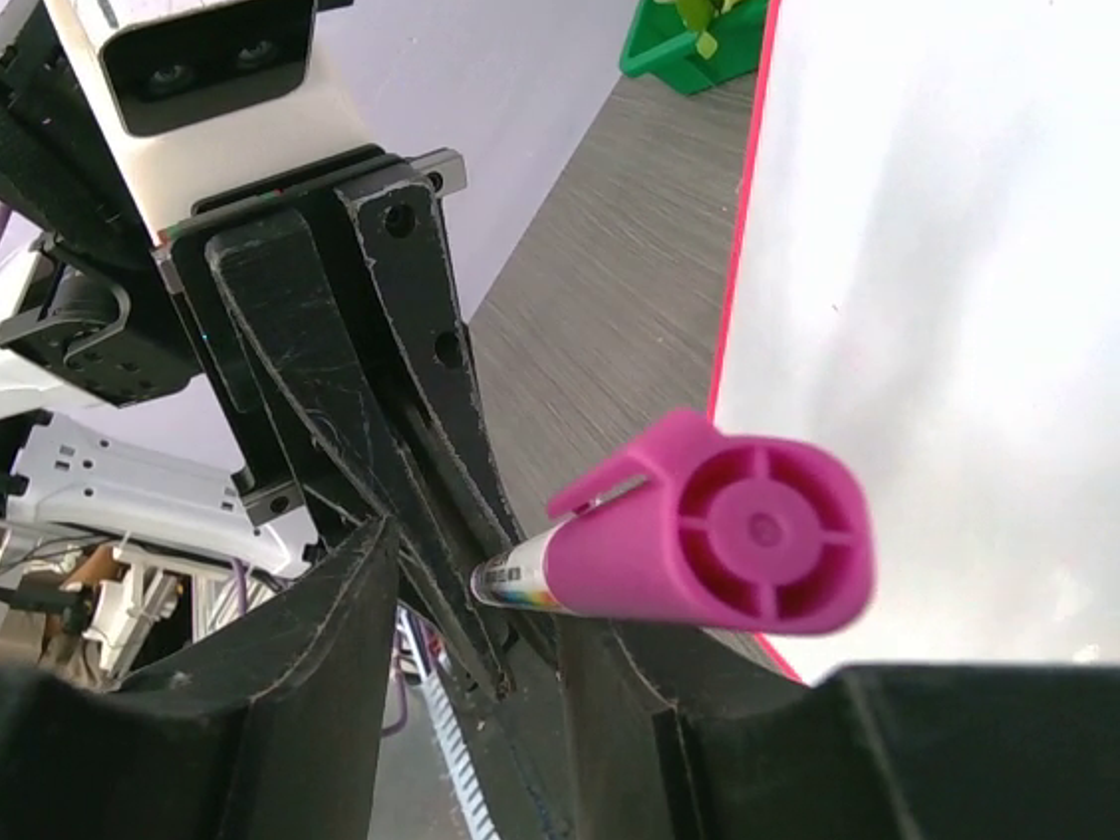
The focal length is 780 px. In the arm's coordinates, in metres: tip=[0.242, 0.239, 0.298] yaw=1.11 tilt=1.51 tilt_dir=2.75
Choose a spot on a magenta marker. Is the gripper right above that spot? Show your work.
Magenta marker: pixel (703, 527)
Spot straight below the gripper: (1054, 754)
Error right in the picture ≈ 0.072 m (measured parallel to the ground, though from here the point appears left of the landing spot)
Error up in the picture ≈ -0.040 m (measured parallel to the ground, though from here the point appears above the landing spot)
Picture right, in the arm's axes = (cos(yaw), sin(yaw)) = (cos(1.11), sin(1.11)) = (0.445, 0.896)
Picture up, in the arm's axes = (-sin(yaw), cos(yaw)) = (-0.896, 0.445)
Move = error right × picture right + error up × picture up = 0.072 × (0.445, 0.896) + (-0.040) × (-0.896, 0.445) = (0.068, 0.047) m
Goal = tip + move = (0.242, 0.239) + (0.068, 0.047) = (0.310, 0.286) m
Length of the move = √(0.068² + 0.047²) = 0.083 m
Lined up (within 0.02 m)? 0.083 ≥ 0.02, so no
